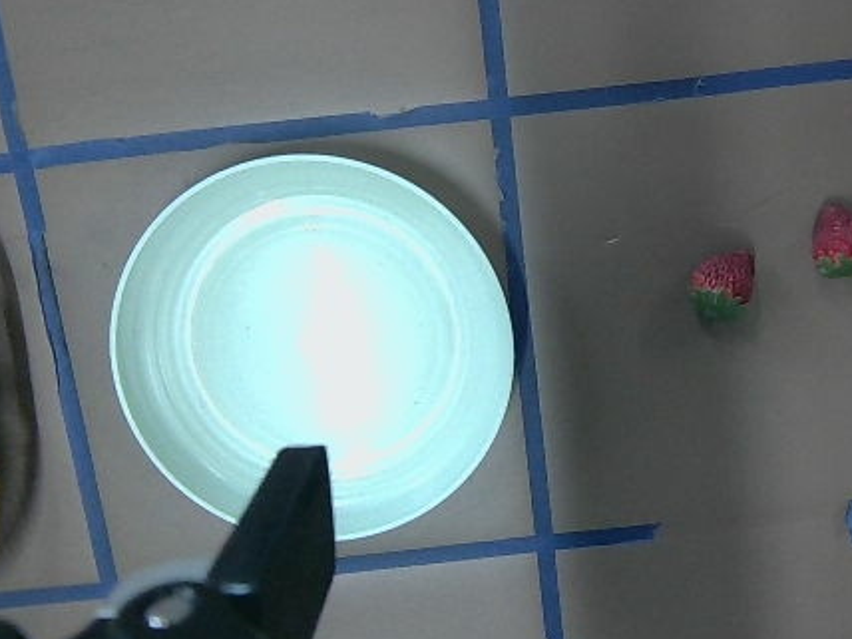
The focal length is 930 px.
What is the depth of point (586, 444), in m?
0.49
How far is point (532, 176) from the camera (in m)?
0.47
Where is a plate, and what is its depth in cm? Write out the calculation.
Position in the image: (307, 301)
Edges: (112, 311), (513, 375)
Span in pixels = √((513 − 112)² + (375 − 311)²) = 406 px
Actual span ≈ 19.8 cm
Distance = focal length × actual span ÷ span in pixels = 930 × 19.8 ÷ 406 = 45.4 cm
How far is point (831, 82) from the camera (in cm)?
46.1
